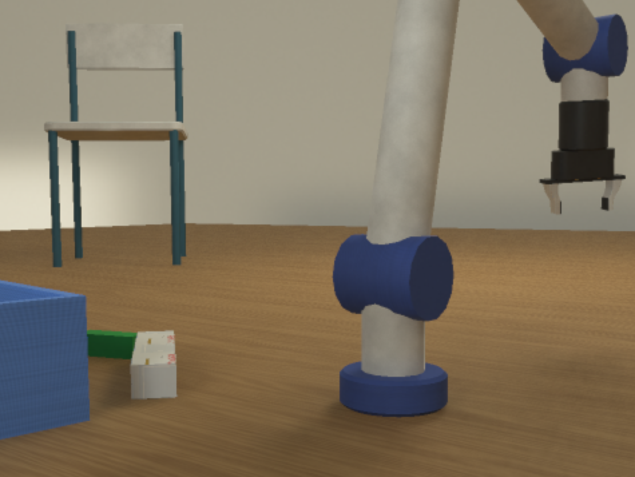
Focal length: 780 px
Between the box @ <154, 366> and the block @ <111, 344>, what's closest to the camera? The box.
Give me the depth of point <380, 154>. 785 millimeters.
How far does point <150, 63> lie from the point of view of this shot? 2830 millimeters.
